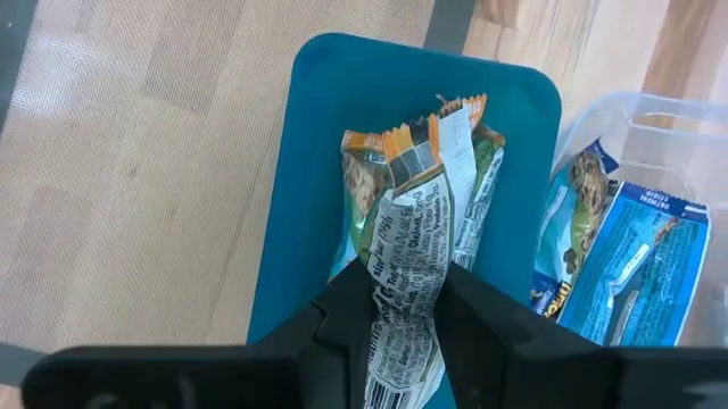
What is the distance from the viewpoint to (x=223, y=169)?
0.787 ft

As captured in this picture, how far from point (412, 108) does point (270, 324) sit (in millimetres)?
127

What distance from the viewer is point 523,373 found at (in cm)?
5.5

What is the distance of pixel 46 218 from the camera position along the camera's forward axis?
9.25 inches

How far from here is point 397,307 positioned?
0.300 feet

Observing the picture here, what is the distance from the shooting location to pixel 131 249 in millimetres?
236

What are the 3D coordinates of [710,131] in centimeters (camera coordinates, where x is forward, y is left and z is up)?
(24.7, -23.3, 5.1)

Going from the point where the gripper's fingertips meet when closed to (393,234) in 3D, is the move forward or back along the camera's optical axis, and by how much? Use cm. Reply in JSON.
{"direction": "back", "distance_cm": 2.4}

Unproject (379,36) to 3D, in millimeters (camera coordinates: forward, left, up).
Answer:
(243, -10, 111)

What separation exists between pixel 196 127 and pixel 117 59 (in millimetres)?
70

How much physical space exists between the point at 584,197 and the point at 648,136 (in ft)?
0.263

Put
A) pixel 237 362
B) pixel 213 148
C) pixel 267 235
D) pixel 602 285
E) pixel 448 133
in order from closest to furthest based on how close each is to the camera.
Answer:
pixel 237 362 < pixel 448 133 < pixel 267 235 < pixel 602 285 < pixel 213 148

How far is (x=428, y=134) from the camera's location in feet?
0.287

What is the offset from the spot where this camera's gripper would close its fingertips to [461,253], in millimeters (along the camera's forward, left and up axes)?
(106, -46, -9)

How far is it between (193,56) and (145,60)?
0.106 ft

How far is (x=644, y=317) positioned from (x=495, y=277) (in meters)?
0.093

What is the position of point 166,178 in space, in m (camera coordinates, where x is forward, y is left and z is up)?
(0.239, 0.128, 0.018)

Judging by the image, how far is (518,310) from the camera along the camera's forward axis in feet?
0.236

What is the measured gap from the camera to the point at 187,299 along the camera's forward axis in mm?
236

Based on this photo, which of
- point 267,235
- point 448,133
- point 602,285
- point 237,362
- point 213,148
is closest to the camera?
point 237,362

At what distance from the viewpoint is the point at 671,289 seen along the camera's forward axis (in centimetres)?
21.1

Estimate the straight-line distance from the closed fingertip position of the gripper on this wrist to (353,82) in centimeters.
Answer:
10.9

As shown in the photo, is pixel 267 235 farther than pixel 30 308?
No

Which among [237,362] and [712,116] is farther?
[712,116]

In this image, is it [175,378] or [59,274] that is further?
[59,274]

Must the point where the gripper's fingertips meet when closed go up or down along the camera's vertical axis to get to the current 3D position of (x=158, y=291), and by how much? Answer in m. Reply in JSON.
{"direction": "down", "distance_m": 0.036}

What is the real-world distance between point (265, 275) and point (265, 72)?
0.142 metres
